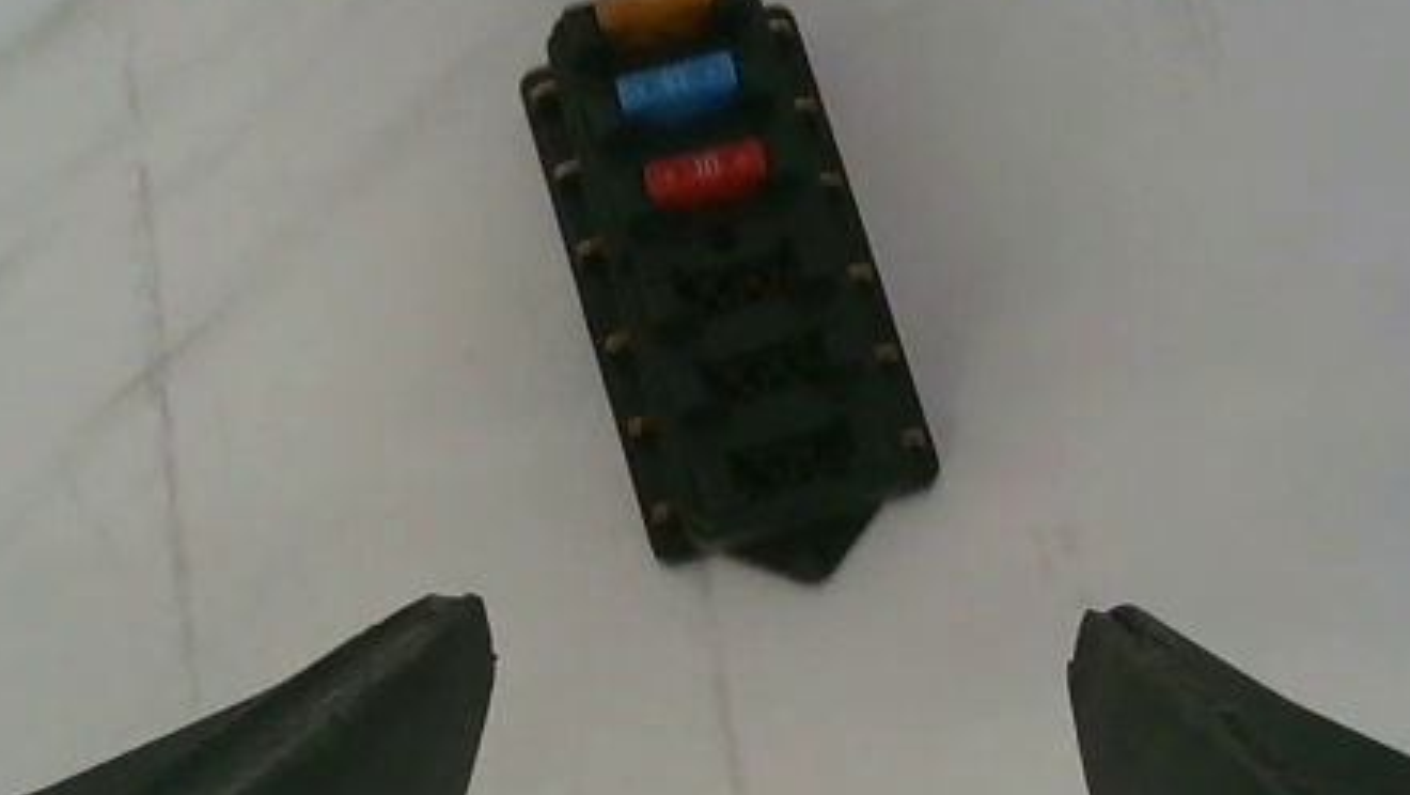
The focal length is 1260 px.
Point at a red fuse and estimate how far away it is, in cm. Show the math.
Pixel: (684, 181)
Endpoints: (649, 190), (764, 162)
Span in the image = √((764 − 649)² + (190 − 162)²) = 118 px
Real span ≈ 1.9 cm
Distance from the camera = focal length × real span / span in the image = 1260 × 1.9 / 118 = 20.3 cm
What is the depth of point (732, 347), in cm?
20.1
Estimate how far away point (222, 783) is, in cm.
8.7
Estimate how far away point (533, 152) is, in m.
0.233
